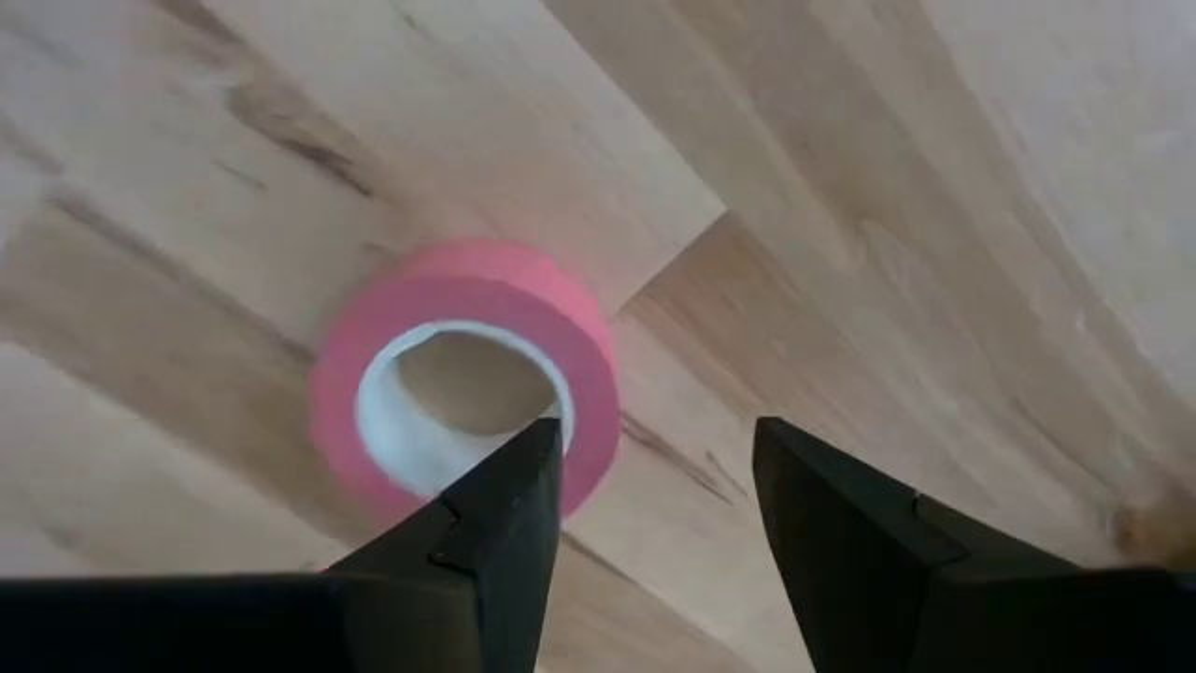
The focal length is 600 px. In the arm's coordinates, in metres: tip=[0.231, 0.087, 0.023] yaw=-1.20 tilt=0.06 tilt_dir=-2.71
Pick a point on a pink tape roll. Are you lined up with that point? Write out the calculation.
Pink tape roll: at (479, 286)
Where the gripper would land: (653, 348)
Offset right in the picture ≈ -0.035 m
Offset up in the picture ≈ 0.024 m
Picture right, in the arm's axes = (cos(yaw), sin(yaw)) = (cos(-1.20), sin(-1.20)) = (0.362, -0.932)
Picture up, in the arm's axes = (-sin(yaw), cos(yaw)) = (0.932, 0.362)
Move = offset right × picture right + offset up × picture up = -0.035 × (0.362, -0.932) + 0.024 × (0.932, 0.362) = (0.010, 0.041) m
Target = tip + move = (0.231, 0.087) + (0.010, 0.041) = (0.241, 0.128) m
Distance to move = √(0.010² + 0.041²) = 0.042 m
Lined up (within 0.02 m)? 0.042 ≥ 0.02, so no
